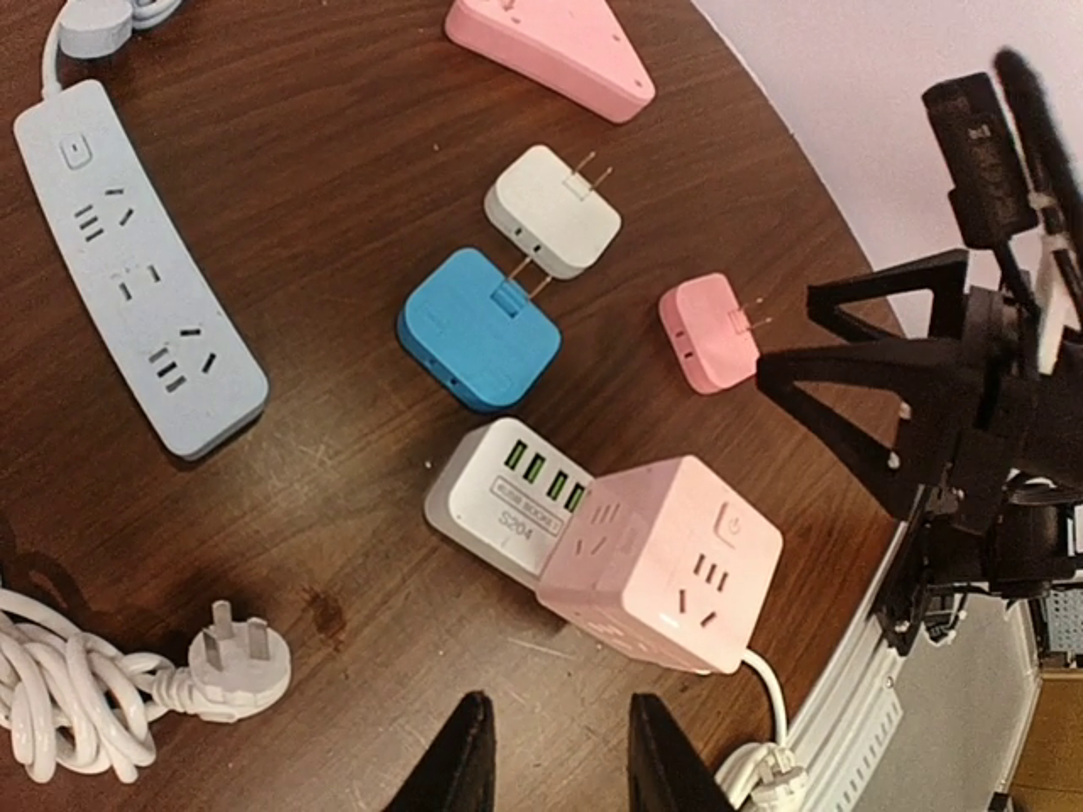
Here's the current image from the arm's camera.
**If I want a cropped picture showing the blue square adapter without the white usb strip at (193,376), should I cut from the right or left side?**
left

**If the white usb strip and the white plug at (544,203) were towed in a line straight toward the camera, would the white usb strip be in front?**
yes

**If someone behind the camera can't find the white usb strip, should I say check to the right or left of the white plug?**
left

